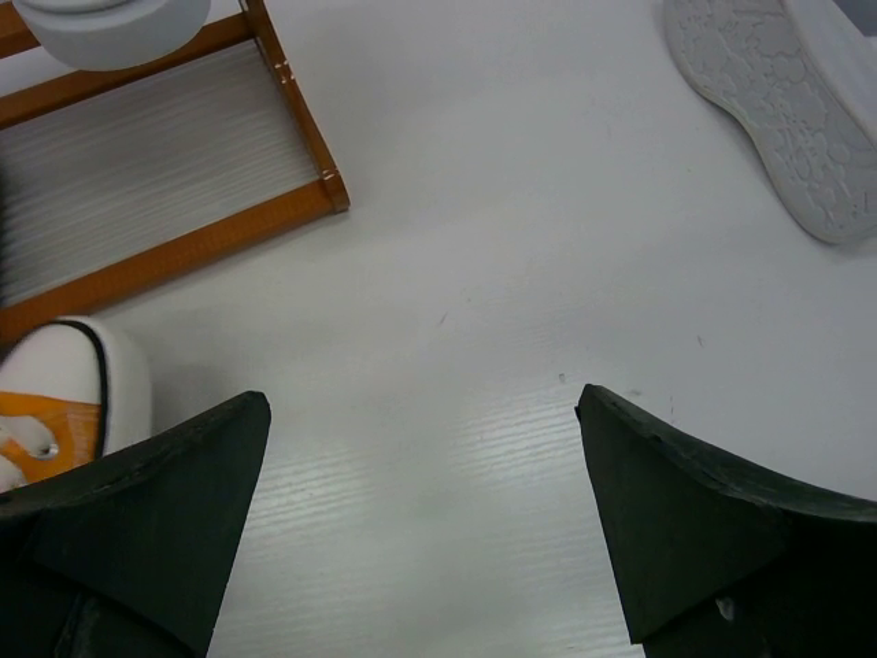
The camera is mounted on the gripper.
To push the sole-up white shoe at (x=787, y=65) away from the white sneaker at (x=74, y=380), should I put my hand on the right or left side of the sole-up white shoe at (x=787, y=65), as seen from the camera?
Left.

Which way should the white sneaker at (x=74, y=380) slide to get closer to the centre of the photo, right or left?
Right.

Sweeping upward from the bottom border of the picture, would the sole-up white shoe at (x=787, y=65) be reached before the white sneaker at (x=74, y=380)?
No.

